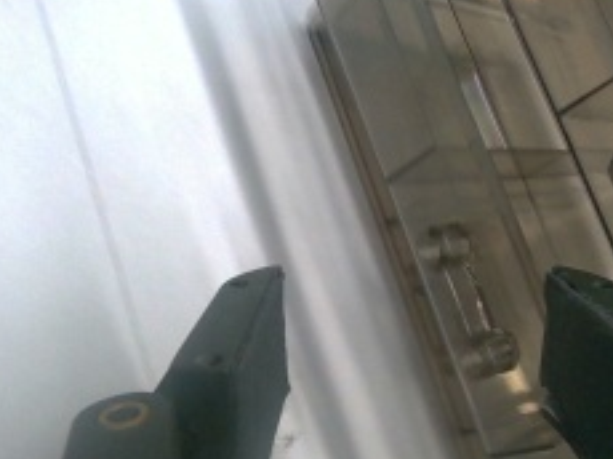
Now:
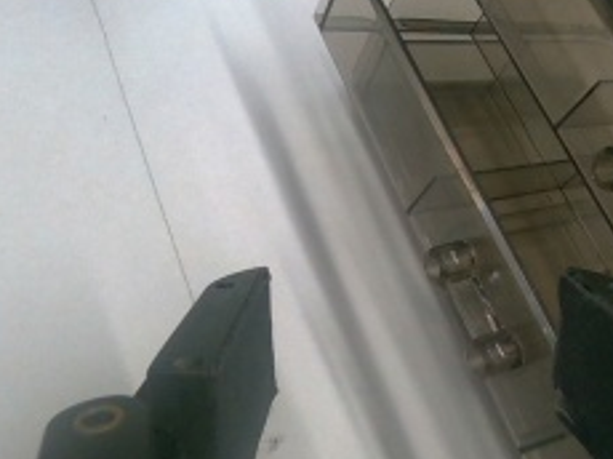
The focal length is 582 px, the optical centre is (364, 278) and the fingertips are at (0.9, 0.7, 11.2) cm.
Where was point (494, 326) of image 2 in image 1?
[486, 322]
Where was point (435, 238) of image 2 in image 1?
[423, 216]
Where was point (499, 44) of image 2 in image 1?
[507, 9]
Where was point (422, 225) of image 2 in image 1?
[408, 198]
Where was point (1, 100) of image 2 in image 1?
out of view
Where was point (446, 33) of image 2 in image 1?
out of view
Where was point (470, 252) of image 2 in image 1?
[467, 238]
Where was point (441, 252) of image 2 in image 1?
[440, 234]
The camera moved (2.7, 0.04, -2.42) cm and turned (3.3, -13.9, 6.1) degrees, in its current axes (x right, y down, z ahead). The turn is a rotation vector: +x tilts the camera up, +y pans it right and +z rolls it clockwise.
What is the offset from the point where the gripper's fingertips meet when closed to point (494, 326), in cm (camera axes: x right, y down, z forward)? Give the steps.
Match in image 1: (486, 322)
Lens distortion: small
Without the rotation = (486, 322) rotated by (-3.3, 13.9, -6.1) degrees = (652, 339)
Shift in x = 652 − 494 = 158 px
Pixels from centre = 652 − 364 = 288 px
Depth = (focal length × move right − pixels from centre × move ahead) / shift = (582 × 2.7 − 288 × (-2.42)) / 158 = (1571.4 − (-696.96)) / 158 = 2268.36 / 158 = 14.4 cm
Right of the camera = (x − centre x) × depth / focal length = (494 − 364) × 14.4 / 582 = 3.2 cm
Down from the camera = (y − centre y) × depth / focal length = (326 − 278) × 14.4 / 582 = 1.2 cm
Offset = (right, down, depth) − fingertips = (3.2, 1.2, 14.4) − (0.9, 0.7, 11.2) = (2.3, 0.5, 3.2) cm
Between the fingers? no
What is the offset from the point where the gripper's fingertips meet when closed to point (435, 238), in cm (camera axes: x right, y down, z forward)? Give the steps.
Match in image 1: (423, 216)
Lens distortion: small
Without the rotation = (423, 216) rotated by (-3.3, 13.9, -6.1) degrees = (566, 233)
Shift in x = 566 − 435 = 131 px
Pixels from centre = 566 − 364 = 202 px
Depth = (focal length × move right − pixels from centre × move ahead) / shift = (582 × 2.7 − 202 × (-2.42)) / 131 = (1571.4 − (-488.84)) / 131 = 2060.24 / 131 = 15.7 cm
Right of the camera = (x − centre x) × depth / focal length = (435 − 364) × 15.7 / 582 = 1.9 cm
Down from the camera = (y − centre y) × depth / focal length = (238 − 278) × 15.7 / 582 = -1.1 cm
Offset = (right, down, depth) − fingertips = (1.9, -1.1, 15.7) − (0.9, 0.7, 11.2) = (1.0, -1.8, 4.5) cm
Between the fingers? no
